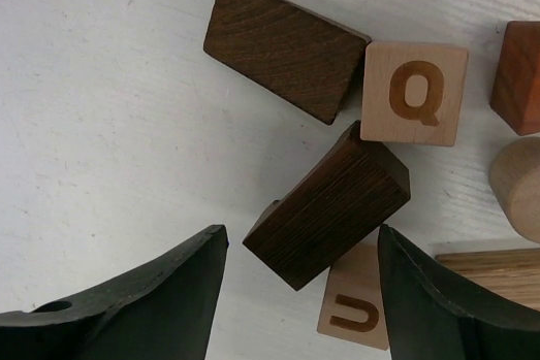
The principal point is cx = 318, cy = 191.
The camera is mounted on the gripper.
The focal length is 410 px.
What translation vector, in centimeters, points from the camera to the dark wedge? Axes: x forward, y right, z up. 13.8, -1.2, 4.9
